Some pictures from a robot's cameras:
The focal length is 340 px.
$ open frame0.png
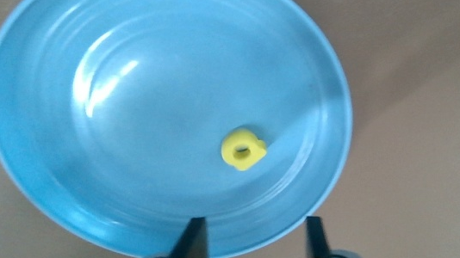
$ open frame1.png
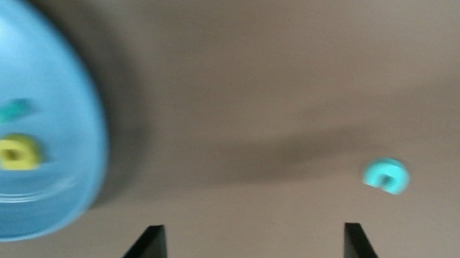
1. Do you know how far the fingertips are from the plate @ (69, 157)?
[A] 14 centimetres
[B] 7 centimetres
[A] 14 centimetres
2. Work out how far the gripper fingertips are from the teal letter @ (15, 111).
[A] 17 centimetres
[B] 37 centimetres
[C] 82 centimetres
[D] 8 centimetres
[A] 17 centimetres
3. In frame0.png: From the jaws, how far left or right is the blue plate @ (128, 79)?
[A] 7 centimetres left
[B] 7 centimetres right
[A] 7 centimetres left
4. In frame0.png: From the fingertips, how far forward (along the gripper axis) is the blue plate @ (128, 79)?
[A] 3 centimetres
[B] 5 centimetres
[A] 3 centimetres
